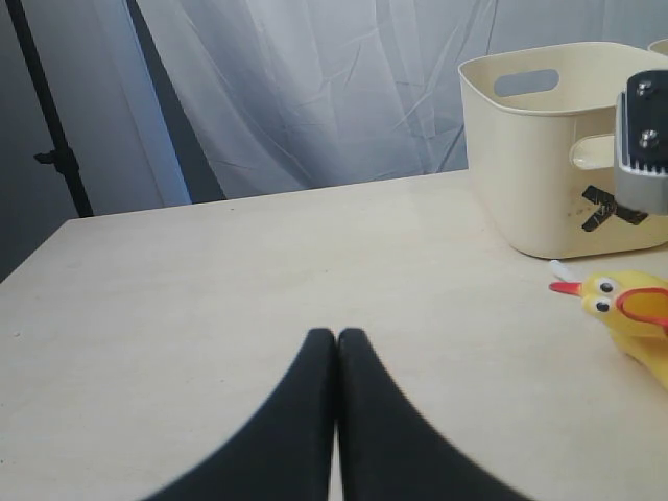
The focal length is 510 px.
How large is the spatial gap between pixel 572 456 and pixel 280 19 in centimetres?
68.3

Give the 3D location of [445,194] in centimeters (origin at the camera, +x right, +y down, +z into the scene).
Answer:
(13.6, -4.0, 62.5)

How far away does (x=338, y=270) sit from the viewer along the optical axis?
1.674ft

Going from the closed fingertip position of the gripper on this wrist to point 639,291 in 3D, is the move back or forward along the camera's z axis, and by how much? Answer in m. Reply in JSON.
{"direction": "forward", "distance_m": 0.176}

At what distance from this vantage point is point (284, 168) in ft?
3.004

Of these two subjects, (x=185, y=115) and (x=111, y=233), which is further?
(x=185, y=115)

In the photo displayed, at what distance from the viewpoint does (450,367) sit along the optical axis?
374 millimetres

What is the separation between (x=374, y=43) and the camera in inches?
30.07

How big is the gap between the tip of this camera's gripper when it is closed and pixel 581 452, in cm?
25.1

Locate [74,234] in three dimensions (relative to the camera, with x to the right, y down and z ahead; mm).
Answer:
(-342, 9, 685)

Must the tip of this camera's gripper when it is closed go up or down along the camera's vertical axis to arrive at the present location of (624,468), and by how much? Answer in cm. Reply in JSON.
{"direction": "down", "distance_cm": 10.3}

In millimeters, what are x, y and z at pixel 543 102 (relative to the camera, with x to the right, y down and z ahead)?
(255, -151, 628)

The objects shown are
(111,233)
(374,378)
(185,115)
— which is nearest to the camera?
(374,378)

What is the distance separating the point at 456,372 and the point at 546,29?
1.867 ft

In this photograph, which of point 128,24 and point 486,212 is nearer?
point 486,212

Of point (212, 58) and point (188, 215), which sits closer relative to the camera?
point (188, 215)

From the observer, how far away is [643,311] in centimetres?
29.8

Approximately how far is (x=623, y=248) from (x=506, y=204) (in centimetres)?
10.6

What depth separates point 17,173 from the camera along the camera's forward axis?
0.954 meters

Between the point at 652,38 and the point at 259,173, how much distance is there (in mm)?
644

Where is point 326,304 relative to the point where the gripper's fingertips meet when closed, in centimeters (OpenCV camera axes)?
(-0.8, 3.8, 34.3)

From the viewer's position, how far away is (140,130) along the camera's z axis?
38.11 inches

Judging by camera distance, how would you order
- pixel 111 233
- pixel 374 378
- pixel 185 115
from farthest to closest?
pixel 185 115 > pixel 111 233 > pixel 374 378

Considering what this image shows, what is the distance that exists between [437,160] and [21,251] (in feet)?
2.723

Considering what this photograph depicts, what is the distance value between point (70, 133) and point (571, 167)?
0.895m

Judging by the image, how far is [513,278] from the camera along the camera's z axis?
1.502ft

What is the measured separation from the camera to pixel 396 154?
0.850 m
